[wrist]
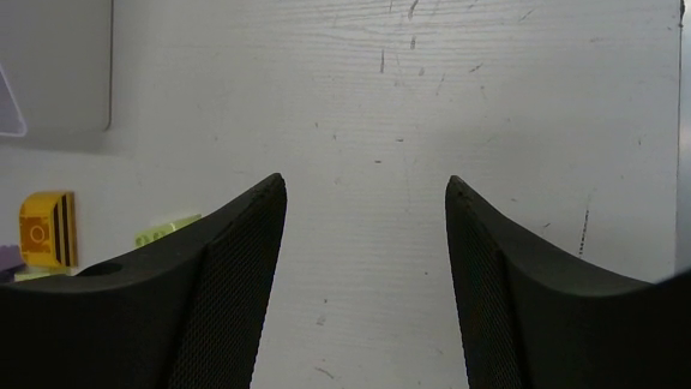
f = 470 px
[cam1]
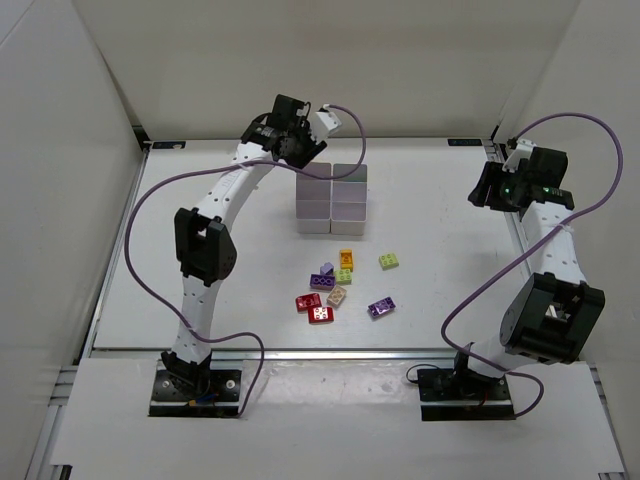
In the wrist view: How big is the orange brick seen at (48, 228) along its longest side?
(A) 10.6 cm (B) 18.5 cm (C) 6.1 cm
(C) 6.1 cm

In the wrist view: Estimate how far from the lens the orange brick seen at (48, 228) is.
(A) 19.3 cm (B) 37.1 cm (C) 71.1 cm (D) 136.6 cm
(B) 37.1 cm

